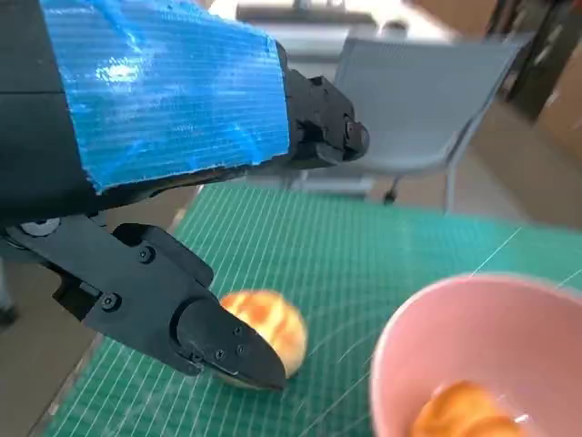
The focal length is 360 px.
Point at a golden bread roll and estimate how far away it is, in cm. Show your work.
Location: (261, 309)
Endpoints: (243, 289), (304, 356)
Apparent size = √((304 − 243)² + (356 − 289)²) = 91 px
Actual size ≈ 7.1 cm
Distance from the camera = focal length × actual size ÷ apparent size = 360 × 7.1 ÷ 91 = 28.1 cm
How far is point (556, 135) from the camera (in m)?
2.115
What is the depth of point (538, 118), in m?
2.260
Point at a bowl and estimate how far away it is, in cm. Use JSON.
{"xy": [502, 332], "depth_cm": 25.6}
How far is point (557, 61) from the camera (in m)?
2.133
